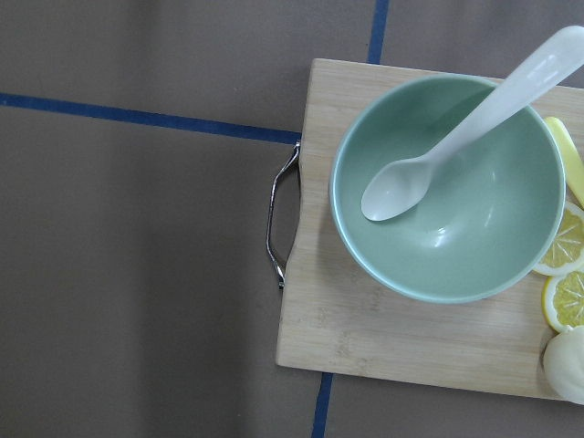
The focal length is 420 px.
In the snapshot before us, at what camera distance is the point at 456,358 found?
328mm

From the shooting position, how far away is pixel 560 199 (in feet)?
0.805

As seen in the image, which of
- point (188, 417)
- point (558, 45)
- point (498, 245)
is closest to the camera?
point (558, 45)

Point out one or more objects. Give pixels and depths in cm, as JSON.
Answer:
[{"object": "green bowl", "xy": [484, 228], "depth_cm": 28.5}, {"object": "wooden board", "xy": [365, 318], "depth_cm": 32.7}]

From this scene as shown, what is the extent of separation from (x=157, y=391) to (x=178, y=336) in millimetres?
50

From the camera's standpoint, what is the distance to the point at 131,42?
0.335m

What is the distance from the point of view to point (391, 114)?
0.266 meters

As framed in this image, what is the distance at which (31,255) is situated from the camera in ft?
1.132

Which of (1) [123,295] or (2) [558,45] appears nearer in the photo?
(2) [558,45]

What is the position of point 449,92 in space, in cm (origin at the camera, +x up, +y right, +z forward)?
(7.7, 9.6, 25.9)

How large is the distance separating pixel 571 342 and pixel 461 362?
78 millimetres

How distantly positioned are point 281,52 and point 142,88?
11.4 cm

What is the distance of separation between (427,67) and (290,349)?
24.6 cm

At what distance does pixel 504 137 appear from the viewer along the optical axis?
26.7 centimetres

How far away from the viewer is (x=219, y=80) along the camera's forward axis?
0.335m

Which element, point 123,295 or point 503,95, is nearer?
point 503,95

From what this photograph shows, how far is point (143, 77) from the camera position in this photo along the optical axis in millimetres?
336

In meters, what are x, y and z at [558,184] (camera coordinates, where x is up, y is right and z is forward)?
(0.019, 0.156, 0.247)
